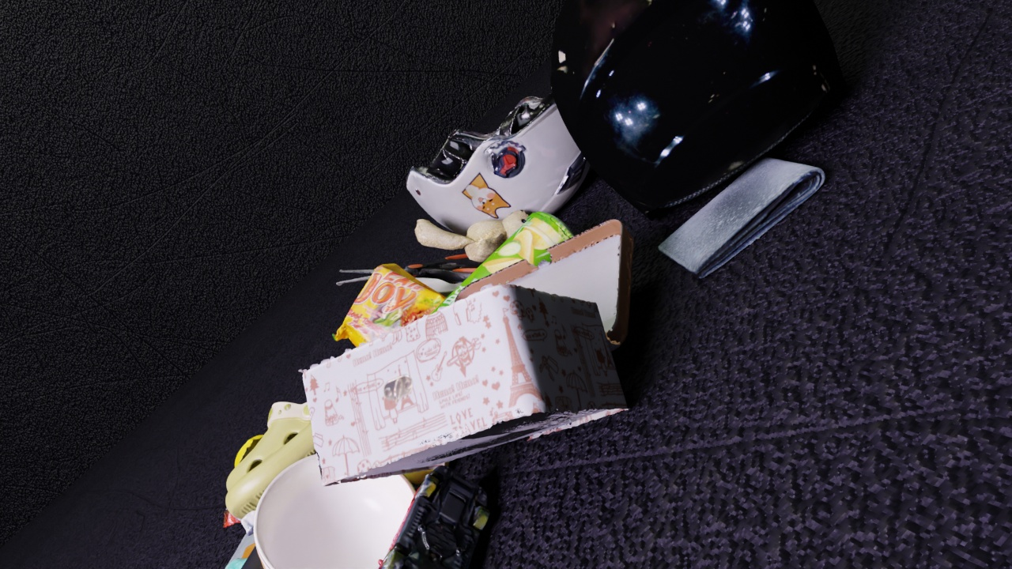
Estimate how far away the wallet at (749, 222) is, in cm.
57.9
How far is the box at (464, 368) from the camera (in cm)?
52.7
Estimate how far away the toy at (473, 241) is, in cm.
89.1
